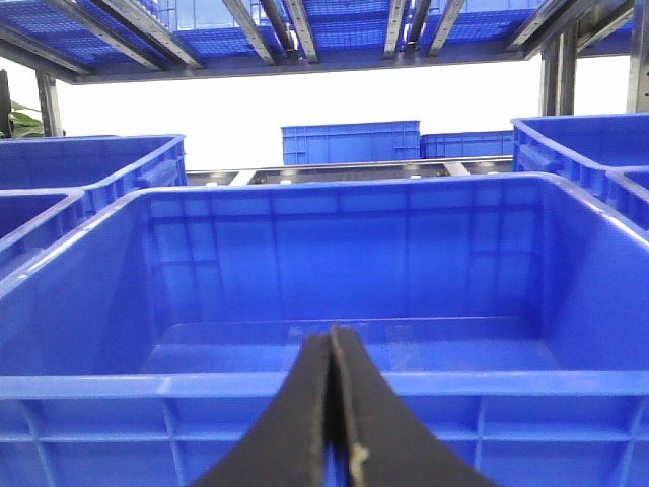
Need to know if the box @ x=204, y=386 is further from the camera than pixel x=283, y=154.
No.
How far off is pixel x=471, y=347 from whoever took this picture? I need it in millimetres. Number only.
500
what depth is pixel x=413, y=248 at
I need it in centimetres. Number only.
52.1
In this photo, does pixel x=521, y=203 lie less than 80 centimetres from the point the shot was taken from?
Yes.
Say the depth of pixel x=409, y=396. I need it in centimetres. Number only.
21.3
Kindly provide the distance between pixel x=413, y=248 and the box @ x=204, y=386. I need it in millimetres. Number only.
337
